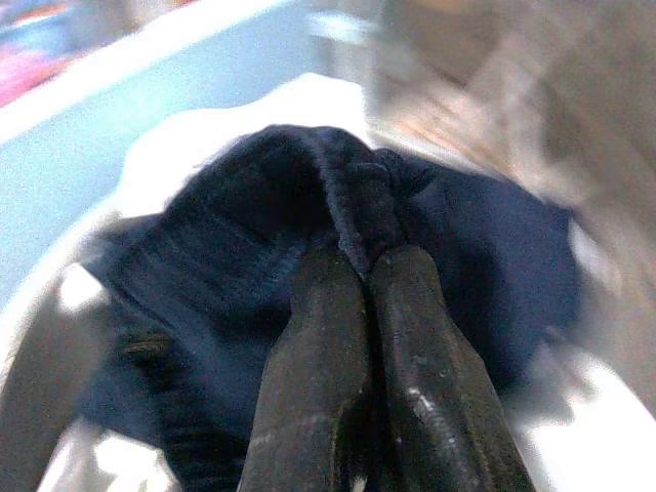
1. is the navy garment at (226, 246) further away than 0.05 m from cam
Yes
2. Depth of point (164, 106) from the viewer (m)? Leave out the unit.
0.328
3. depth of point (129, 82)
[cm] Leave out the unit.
30.5
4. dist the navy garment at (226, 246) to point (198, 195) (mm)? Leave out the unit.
14
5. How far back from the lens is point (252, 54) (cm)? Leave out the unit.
35.8
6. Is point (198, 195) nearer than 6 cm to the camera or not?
No
